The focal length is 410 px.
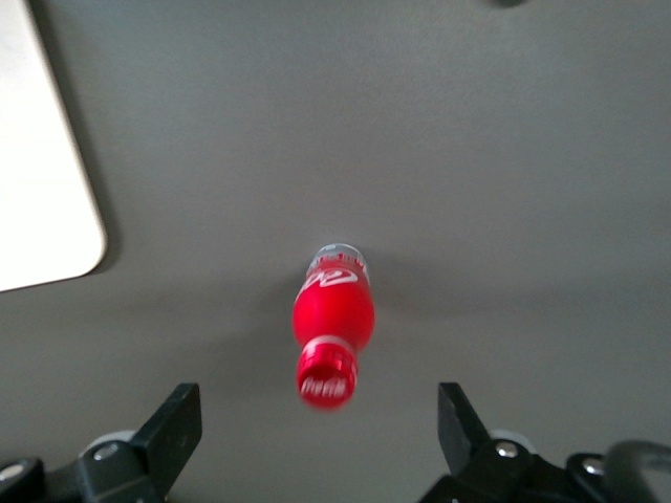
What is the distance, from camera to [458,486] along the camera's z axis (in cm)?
7.6

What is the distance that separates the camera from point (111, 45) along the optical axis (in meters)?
0.30

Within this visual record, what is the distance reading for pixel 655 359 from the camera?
0.36 meters

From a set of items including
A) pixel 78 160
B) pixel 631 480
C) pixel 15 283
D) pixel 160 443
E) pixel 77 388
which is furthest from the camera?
pixel 77 388

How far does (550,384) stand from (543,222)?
152mm

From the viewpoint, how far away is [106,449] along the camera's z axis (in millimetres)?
96

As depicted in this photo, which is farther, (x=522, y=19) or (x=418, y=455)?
(x=418, y=455)

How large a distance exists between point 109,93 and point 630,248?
444 millimetres

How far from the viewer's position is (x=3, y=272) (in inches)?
13.41

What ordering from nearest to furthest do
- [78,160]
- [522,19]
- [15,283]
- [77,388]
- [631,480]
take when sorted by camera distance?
[631,480], [522,19], [78,160], [15,283], [77,388]

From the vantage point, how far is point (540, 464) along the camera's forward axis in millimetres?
97

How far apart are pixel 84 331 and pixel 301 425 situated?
0.21m

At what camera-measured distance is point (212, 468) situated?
0.39 m

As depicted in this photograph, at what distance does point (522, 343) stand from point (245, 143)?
0.966ft

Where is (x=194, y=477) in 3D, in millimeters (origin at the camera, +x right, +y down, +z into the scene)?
(-142, 220, 391)

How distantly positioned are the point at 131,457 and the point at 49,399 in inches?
14.33

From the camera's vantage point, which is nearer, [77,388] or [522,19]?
[522,19]

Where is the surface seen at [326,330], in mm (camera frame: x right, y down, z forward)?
(-7, 40, 204)

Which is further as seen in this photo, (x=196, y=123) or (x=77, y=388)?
(x=77, y=388)

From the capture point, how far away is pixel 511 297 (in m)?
0.35

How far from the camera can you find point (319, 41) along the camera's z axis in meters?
0.30

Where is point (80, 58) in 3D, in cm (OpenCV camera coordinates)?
(-19.8, -14.8, 30.5)

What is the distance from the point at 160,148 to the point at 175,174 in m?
0.02
